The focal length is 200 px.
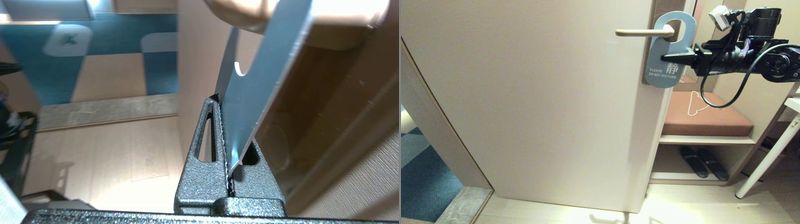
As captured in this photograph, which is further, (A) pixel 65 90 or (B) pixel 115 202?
(A) pixel 65 90

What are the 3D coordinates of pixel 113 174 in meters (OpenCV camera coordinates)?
(-0.463, 0.344, 1.100)

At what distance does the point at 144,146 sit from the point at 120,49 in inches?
50.33

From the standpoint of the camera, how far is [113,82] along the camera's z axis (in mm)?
1672

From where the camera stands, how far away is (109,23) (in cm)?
252.7

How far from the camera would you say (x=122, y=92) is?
158.7cm

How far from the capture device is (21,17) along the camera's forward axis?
235.8 centimetres

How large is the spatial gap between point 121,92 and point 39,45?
3.995ft

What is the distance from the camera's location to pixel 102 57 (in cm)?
193.6

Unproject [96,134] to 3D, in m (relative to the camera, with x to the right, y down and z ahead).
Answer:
(-0.646, 0.146, 1.282)

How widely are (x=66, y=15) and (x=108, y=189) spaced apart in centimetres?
240.0

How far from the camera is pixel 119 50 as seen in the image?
6.775 ft

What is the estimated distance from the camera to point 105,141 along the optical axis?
1.25 m

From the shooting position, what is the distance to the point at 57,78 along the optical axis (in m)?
1.66

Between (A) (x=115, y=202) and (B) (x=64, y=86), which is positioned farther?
(B) (x=64, y=86)

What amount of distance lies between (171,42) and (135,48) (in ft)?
1.32

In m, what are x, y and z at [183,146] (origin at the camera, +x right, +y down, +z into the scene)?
(-0.080, 0.187, 1.098)

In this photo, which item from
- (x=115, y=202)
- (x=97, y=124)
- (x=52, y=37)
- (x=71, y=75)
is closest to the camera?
(x=115, y=202)

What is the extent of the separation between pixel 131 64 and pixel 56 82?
617mm

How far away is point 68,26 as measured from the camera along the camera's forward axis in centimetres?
237.9

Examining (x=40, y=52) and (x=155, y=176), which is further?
(x=40, y=52)

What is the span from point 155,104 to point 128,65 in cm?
63.5

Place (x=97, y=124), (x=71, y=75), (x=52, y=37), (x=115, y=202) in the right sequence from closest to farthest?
(x=115, y=202)
(x=97, y=124)
(x=71, y=75)
(x=52, y=37)
